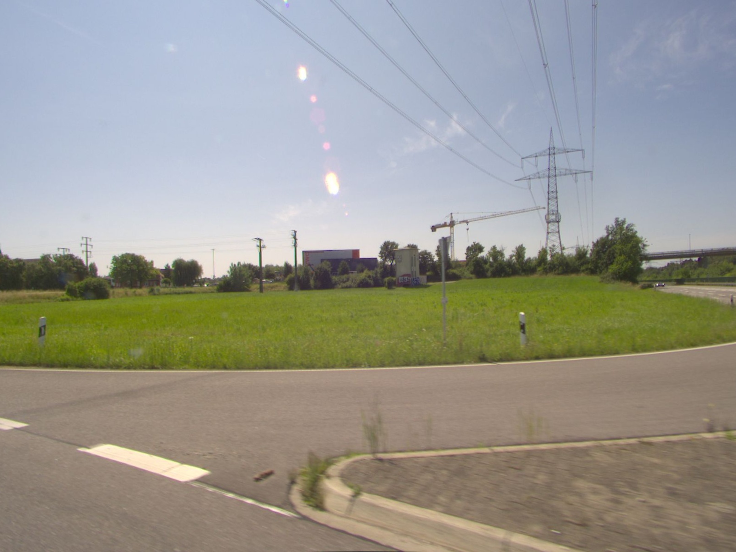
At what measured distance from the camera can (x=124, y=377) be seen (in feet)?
26.8

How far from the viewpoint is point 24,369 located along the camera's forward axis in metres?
9.15

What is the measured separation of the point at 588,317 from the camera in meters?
23.7

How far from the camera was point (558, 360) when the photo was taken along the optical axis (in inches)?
396

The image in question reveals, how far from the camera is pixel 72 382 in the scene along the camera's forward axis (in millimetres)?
7691

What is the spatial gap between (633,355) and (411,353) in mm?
5392

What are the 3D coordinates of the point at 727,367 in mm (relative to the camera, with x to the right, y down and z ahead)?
(6919, 1695, 8722)

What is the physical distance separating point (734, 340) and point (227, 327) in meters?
18.0

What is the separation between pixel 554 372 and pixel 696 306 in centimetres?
2694

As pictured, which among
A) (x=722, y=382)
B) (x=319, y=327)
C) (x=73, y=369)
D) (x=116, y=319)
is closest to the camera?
(x=722, y=382)

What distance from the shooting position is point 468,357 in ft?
33.3

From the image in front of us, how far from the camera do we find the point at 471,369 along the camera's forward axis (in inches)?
351

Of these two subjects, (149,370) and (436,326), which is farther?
(436,326)

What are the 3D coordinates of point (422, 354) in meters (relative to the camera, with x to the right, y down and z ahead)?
(1.19, 1.65, 9.87)

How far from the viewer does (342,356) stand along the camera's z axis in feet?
32.8

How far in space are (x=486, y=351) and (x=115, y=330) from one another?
1679 centimetres

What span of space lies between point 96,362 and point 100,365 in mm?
123

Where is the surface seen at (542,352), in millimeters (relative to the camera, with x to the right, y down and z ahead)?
(3976, 1677, 10324)

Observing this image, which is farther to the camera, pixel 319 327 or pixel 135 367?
pixel 319 327

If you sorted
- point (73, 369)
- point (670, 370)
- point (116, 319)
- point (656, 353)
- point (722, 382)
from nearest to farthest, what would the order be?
point (722, 382) → point (670, 370) → point (73, 369) → point (656, 353) → point (116, 319)

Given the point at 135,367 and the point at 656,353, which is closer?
the point at 135,367

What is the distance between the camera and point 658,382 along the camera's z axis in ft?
24.0

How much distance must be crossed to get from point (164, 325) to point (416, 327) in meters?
12.1
